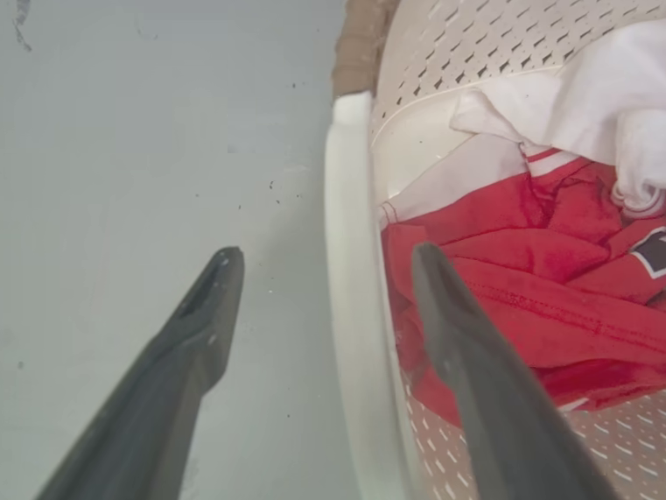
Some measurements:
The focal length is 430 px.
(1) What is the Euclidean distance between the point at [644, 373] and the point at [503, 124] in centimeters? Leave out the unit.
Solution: 15.0
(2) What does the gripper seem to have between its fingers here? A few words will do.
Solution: the basket's rim
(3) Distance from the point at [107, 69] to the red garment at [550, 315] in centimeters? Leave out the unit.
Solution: 29.8
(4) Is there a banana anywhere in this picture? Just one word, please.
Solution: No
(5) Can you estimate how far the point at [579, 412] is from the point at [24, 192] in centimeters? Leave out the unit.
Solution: 36.4
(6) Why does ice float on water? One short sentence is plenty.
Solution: Ice floats because it is less dense than liquid water.
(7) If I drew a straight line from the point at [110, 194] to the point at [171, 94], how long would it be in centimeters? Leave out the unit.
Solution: 7.5
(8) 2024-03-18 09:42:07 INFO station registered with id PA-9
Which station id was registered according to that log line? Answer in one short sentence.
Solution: The registered station id was PA-9.
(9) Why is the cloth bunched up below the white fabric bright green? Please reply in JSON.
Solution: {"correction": "The cloth below the white fabric is red, not bright green."}
